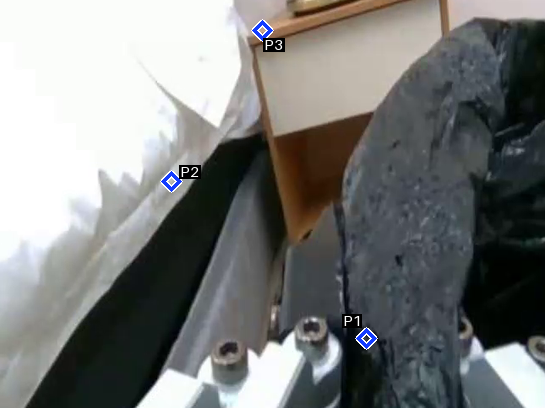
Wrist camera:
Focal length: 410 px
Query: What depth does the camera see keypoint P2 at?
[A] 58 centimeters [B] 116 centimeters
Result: A
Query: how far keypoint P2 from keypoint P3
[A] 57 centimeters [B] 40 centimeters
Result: B
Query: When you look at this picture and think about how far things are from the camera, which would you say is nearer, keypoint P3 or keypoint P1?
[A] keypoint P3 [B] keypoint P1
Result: B
